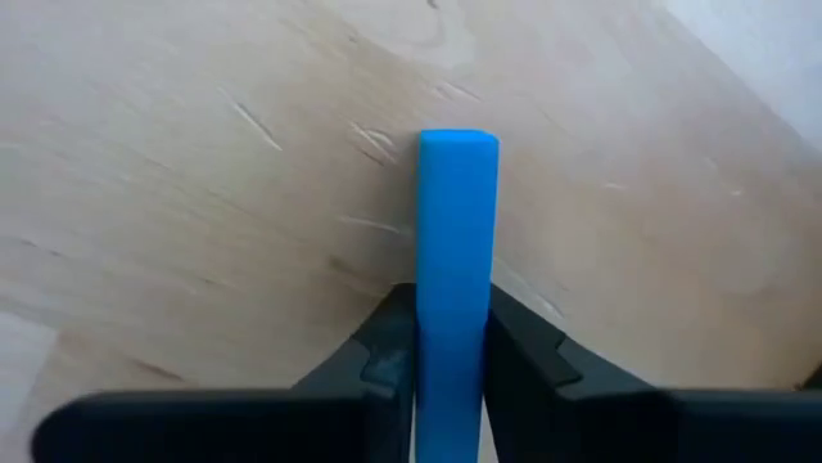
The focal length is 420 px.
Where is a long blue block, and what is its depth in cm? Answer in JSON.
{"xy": [457, 152], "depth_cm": 7.4}
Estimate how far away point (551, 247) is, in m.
0.102
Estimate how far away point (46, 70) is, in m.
0.077
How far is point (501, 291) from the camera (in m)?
0.096
